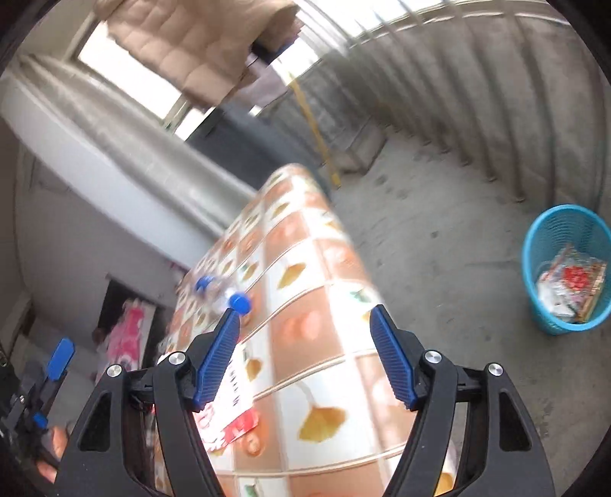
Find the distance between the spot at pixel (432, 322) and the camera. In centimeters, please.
56.6
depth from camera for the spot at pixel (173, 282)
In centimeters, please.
204.7
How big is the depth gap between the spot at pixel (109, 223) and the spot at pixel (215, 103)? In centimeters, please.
85.4
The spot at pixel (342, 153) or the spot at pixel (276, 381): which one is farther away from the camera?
spot at pixel (342, 153)
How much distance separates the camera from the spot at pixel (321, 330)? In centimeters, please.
22.1
